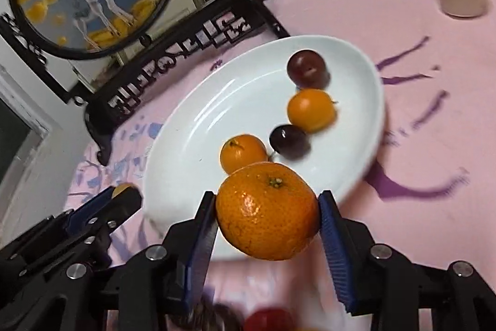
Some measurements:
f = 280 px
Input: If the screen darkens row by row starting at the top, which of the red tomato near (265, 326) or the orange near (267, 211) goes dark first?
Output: the orange
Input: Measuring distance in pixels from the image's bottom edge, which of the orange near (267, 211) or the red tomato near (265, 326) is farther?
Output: the orange
